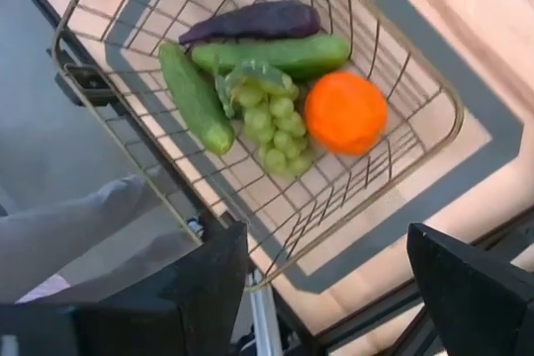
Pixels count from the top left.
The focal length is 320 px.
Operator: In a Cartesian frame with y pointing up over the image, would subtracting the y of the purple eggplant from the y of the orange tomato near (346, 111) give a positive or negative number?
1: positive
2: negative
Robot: 2: negative
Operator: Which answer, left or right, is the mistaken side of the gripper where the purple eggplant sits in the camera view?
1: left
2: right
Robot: 2: right
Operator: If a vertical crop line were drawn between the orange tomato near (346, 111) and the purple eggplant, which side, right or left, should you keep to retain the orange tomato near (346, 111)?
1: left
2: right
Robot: 2: right
